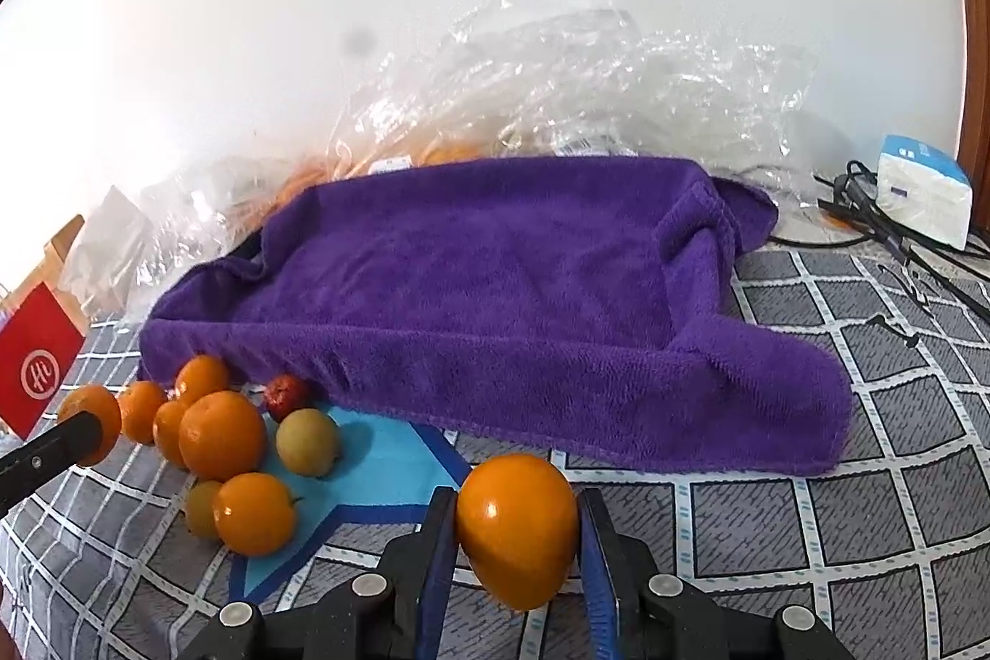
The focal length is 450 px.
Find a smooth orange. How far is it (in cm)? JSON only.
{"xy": [514, 503], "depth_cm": 10.1}
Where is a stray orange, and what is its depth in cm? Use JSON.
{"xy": [252, 503], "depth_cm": 13.3}
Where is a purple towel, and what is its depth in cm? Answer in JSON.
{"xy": [530, 300], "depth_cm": 21.6}
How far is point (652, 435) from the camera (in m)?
0.139
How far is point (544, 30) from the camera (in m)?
0.315
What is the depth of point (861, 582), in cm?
9.7
